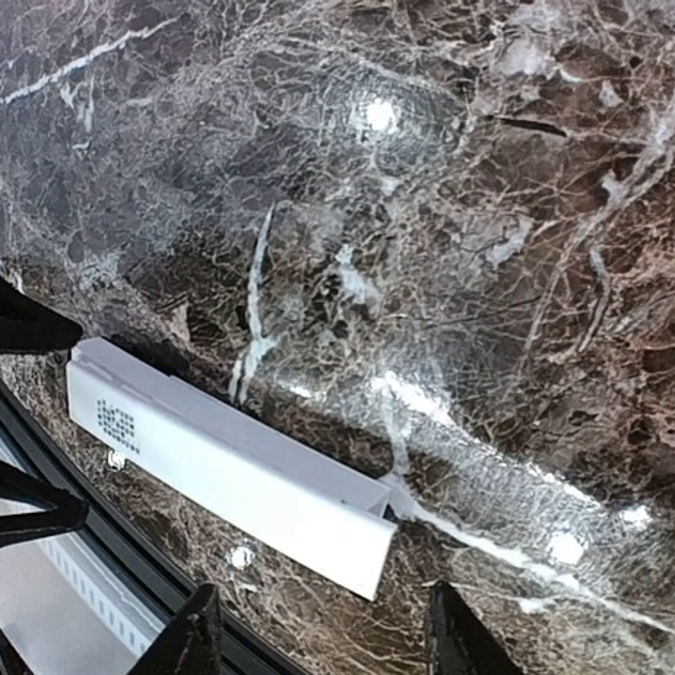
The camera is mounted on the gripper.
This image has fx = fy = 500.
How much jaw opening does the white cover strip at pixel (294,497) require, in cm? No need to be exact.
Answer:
3 centimeters
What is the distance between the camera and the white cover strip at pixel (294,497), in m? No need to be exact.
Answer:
0.14 meters
